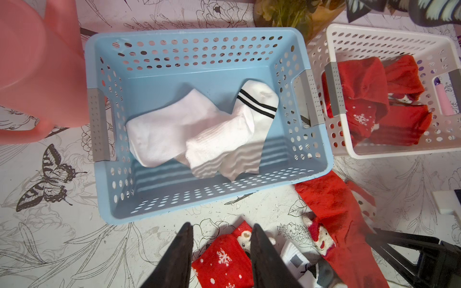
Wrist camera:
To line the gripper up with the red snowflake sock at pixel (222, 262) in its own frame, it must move 0.167 metres down.
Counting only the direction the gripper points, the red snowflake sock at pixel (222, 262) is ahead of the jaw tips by 0.074 metres.
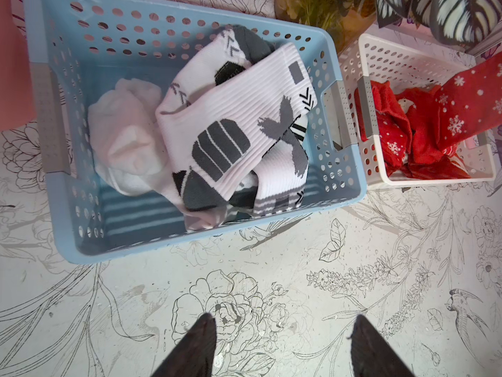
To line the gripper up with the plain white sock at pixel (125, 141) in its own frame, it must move 0.034 metres up.
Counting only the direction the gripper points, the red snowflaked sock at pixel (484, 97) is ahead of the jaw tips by 0.264 metres.
